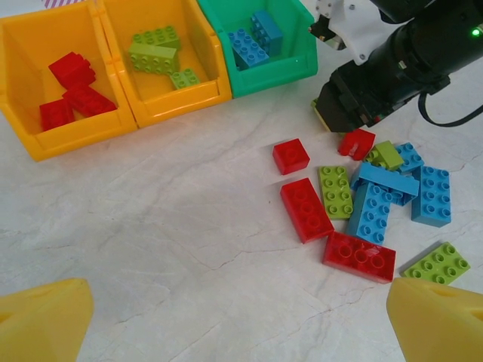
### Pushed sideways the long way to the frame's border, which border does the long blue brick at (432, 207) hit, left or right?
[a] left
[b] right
a

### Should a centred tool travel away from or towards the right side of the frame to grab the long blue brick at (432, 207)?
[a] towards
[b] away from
a

